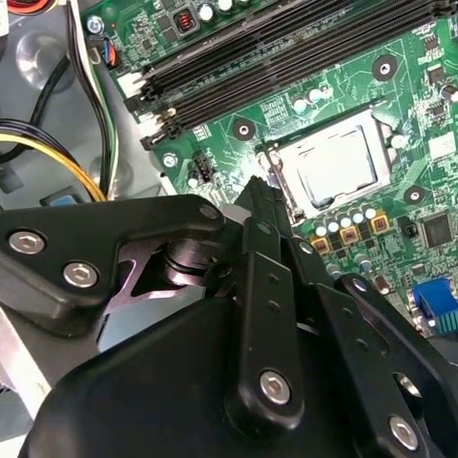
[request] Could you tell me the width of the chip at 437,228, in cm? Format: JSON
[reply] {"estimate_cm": 1.6}
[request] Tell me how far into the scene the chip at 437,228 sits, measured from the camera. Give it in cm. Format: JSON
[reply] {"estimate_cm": 22.6}
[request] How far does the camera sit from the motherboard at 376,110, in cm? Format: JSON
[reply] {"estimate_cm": 19.3}
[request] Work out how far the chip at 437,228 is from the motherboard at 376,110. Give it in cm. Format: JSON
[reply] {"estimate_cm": 8.5}
